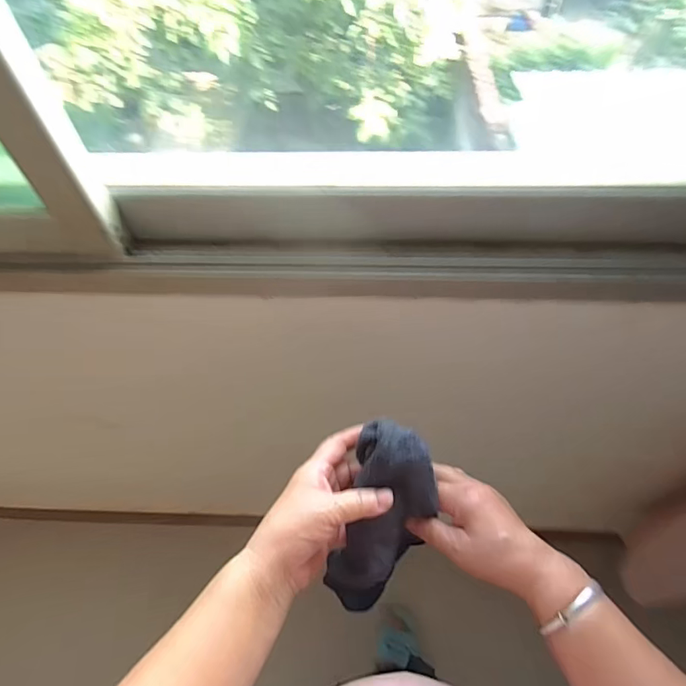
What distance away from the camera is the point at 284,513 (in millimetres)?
334

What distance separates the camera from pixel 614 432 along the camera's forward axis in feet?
3.008

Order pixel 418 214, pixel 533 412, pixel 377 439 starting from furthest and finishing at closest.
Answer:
pixel 533 412
pixel 418 214
pixel 377 439

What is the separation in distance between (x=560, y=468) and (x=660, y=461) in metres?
0.230

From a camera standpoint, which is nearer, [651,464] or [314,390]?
[651,464]

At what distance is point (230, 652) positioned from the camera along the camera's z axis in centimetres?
28.3

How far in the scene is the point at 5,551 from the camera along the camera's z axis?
4.926 ft

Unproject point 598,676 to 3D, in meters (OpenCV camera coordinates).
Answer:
(0.171, 0.223, 0.304)

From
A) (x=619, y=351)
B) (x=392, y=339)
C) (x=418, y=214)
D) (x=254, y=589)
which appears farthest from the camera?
(x=392, y=339)

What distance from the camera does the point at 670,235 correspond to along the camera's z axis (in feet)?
1.858

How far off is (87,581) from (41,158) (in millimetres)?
1647

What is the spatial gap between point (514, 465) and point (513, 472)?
0.021m

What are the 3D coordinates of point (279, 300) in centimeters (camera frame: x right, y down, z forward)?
(-20.3, -13.7, 146.4)

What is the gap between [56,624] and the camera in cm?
149.4

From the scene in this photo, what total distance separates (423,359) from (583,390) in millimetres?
375

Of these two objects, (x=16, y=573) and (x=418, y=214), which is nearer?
(x=418, y=214)

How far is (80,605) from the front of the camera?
4.995ft

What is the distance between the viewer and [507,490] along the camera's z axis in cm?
116.4

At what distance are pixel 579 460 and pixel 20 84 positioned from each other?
1111mm

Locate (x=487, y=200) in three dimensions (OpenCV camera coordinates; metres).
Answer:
(0.257, -0.253, 0.809)

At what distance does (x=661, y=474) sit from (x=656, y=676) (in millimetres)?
698

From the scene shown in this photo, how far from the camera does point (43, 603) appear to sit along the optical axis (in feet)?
4.925

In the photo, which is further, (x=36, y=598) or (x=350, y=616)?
(x=36, y=598)
